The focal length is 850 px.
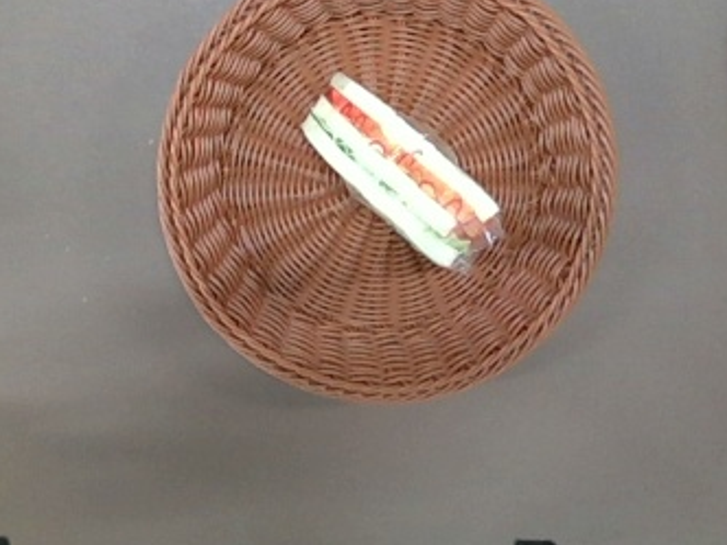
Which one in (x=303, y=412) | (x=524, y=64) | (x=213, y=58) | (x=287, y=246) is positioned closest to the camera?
(x=213, y=58)

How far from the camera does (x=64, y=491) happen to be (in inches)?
25.23

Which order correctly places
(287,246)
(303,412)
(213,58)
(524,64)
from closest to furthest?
(213,58) < (524,64) < (287,246) < (303,412)

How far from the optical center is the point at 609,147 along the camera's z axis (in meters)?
0.540

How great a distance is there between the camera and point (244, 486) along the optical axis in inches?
25.41

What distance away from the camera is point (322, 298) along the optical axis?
1.980 feet

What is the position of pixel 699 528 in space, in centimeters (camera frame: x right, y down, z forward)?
(26.1, 20.0, 66.7)

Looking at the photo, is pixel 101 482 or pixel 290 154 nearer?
pixel 290 154

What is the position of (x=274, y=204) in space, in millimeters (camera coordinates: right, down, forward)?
(-62, -47, 586)

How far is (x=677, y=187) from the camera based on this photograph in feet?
1.983

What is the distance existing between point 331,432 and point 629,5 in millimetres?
366

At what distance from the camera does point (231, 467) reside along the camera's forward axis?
641 millimetres

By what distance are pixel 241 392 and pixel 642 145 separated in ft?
1.104

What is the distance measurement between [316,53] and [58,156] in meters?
0.193

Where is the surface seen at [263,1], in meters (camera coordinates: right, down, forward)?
(-0.060, -0.164, 0.511)

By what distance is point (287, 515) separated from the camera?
0.652 metres

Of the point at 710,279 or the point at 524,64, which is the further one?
the point at 710,279

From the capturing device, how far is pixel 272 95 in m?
0.568

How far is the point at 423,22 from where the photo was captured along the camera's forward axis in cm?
56.4

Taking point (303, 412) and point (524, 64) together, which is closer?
point (524, 64)

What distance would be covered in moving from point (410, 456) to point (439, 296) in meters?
0.130

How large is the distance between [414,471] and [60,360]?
278 mm

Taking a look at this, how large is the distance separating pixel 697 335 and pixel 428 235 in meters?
0.262
